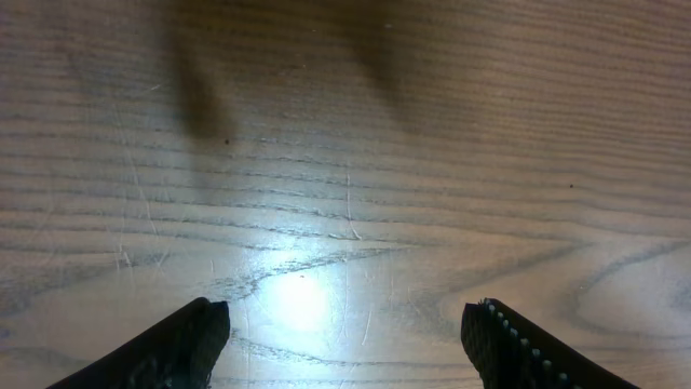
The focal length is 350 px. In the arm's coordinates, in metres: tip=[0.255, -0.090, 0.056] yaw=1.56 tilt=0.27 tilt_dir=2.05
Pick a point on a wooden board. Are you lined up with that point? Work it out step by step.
Wooden board: pixel (349, 165)
Going straight down, the gripper lands at: (310, 222)
Gap right in the image ≈ 0.018 m
Gap up in the image ≈ 0.025 m
Image right, in the arm's axes = (cos(yaw), sin(yaw)) = (cos(1.56), sin(1.56)) = (0.011, 1.000)
Image up, in the arm's axes = (-sin(yaw), cos(yaw)) = (-1.000, 0.011)
Move = gap right * image right + gap up * image up = 0.018 * (0.011, 1.000) + 0.025 * (-1.000, 0.011) = (-0.025, 0.018) m
Goal = tip + move = (0.255, -0.090) + (-0.025, 0.018) = (0.230, -0.072) m
Distance to move = sqrt((-0.025)^2 + 0.018^2) = 0.031 m
Lined up (within 0.02 m)? 0.031 >= 0.02, so no
